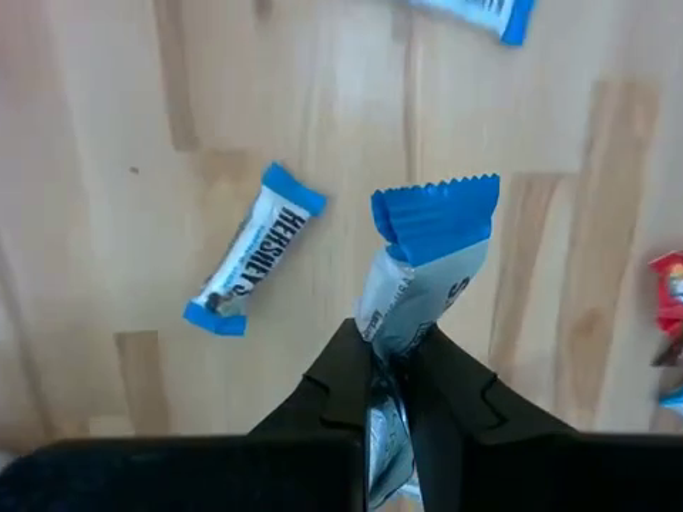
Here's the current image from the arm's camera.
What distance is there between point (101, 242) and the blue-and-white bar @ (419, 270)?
Just about 20.4cm.

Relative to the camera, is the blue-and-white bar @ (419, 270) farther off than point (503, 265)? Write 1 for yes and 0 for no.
0

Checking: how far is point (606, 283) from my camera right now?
About 28.6cm.

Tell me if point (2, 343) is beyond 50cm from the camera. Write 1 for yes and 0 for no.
0

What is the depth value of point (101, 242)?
The depth is 23.4cm.

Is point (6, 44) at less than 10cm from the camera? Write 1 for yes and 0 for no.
0

